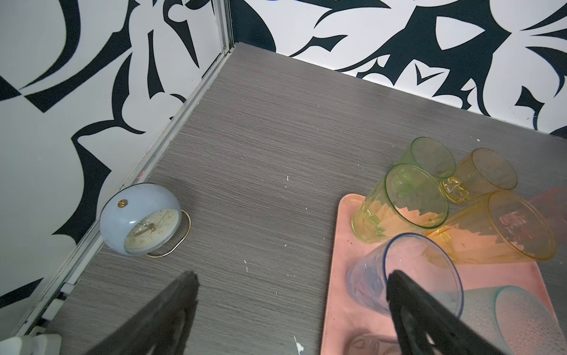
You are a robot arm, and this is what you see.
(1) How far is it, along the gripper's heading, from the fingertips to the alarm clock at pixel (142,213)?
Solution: The approach-axis offset between the TCP and the alarm clock at pixel (142,213) is 138 millimetres.
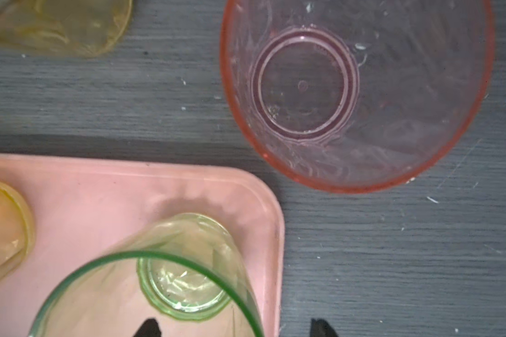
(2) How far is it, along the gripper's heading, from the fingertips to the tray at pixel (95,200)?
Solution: The approach-axis offset between the TCP and the tray at pixel (95,200) is 100 millimetres.
